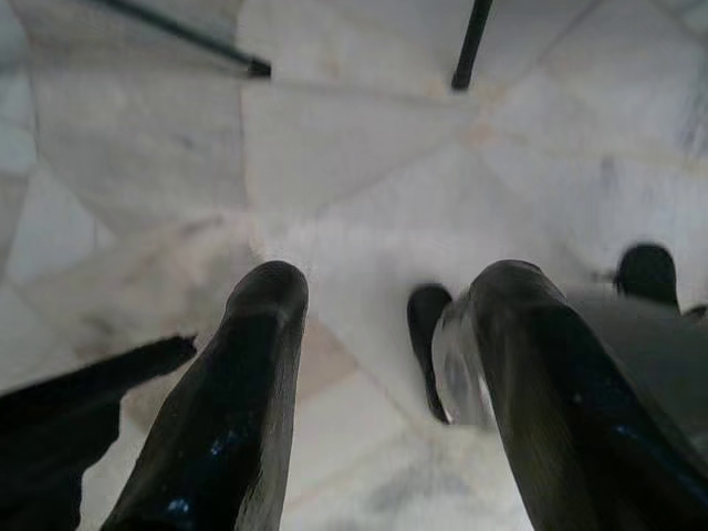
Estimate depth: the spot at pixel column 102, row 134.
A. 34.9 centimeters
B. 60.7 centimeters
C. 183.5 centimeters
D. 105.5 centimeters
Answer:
B
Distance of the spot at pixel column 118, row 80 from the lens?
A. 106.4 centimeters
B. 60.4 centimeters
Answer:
B
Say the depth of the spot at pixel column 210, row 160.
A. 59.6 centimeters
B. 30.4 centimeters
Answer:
A
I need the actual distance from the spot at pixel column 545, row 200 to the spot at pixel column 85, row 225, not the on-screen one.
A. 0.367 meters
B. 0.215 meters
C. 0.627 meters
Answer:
C
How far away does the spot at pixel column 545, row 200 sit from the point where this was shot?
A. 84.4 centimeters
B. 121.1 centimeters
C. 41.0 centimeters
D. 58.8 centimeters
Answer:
D
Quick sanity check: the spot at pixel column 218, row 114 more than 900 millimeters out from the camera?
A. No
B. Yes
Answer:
A
